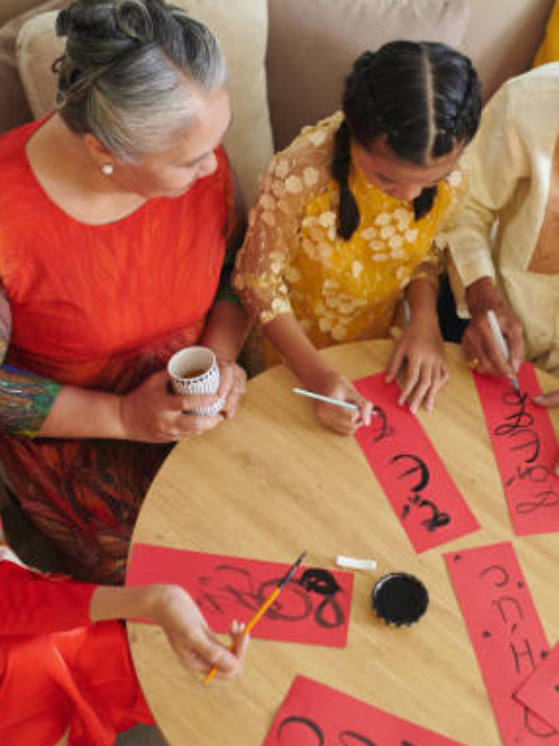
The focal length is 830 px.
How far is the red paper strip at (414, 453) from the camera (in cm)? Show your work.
Endpoints: (362, 379), (449, 542)
Real size ≈ 31.1 cm
Apparent size = √((449 − 362)² + (542 − 379)²) = 185 px
Depth = focal length × real size / apparent size = 830 × 31.1 / 185 = 139.5 cm
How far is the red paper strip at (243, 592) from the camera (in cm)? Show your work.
Endpoints: (125, 581), (350, 611)
Real size ≈ 33.8 cm
Apparent size = √((350 − 125)² + (611 − 581)²) = 227 px
Depth = focal length × real size / apparent size = 830 × 33.8 / 227 = 123.6 cm
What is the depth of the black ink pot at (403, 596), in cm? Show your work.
Endpoints: (370, 599), (429, 599)
Real size ≈ 8.8 cm
Apparent size = 429 − 370 = 59 px
Depth = focal length × real size / apparent size = 830 × 8.8 / 59 = 123.8 cm
